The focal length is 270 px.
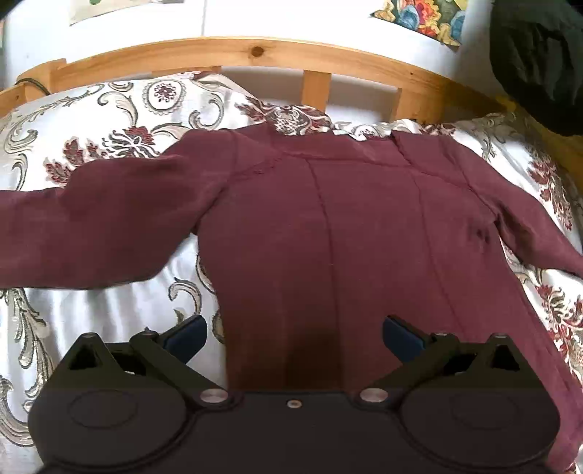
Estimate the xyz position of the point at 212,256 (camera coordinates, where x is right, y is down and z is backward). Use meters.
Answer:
(-0.070, 0.003, -0.227)

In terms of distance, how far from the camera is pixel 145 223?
203 mm

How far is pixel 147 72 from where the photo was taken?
0.33 meters

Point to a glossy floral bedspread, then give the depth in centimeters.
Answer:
(90, 119), 22.4 centimeters

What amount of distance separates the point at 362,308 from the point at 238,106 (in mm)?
339

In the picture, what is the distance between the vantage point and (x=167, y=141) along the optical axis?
0.29 meters

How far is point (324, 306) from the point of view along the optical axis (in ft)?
0.70

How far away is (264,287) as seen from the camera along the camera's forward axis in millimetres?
213

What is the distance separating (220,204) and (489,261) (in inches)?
12.26

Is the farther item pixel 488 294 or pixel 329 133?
pixel 329 133

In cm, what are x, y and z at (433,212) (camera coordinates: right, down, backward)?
(16.8, -4.9, -29.6)

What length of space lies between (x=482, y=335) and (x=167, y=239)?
0.30 m

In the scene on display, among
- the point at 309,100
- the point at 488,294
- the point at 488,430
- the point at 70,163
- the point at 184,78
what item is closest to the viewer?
the point at 488,430

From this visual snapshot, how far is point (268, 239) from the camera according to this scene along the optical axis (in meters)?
0.25

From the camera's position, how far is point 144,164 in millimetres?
201

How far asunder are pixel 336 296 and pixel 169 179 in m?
0.18

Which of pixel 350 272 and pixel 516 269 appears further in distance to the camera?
pixel 516 269

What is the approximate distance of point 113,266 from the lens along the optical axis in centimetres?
18.4
